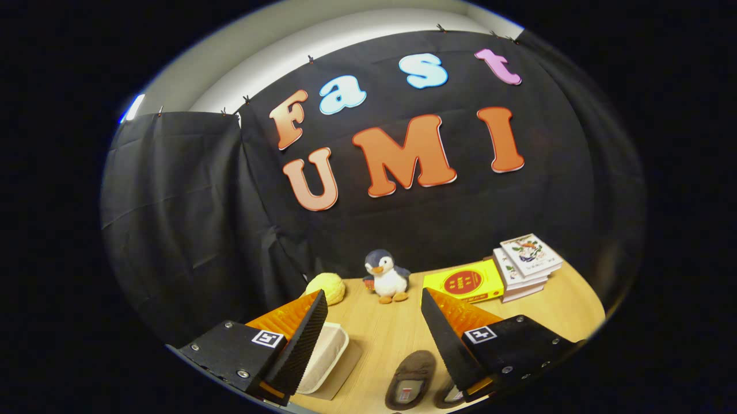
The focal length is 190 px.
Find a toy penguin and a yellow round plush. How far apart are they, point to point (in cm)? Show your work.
Toy penguin: pixel (387, 279), depth ≈ 60.8 cm
Yellow round plush: pixel (329, 282), depth ≈ 65.1 cm
Gap across the image ≈ 21.8 cm
Depth gap = 65.1 - 60.8 = 4.3 cm
Straight-line distance = sqrt(gap across the image^2 + depth gap^2) = sqrt(21.8^2 + 4.3^2) = 22.2 cm
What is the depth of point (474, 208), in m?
0.658
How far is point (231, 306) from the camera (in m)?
0.630
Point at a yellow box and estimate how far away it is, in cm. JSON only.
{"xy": [472, 283], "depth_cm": 48.2}
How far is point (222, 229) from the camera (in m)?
0.752
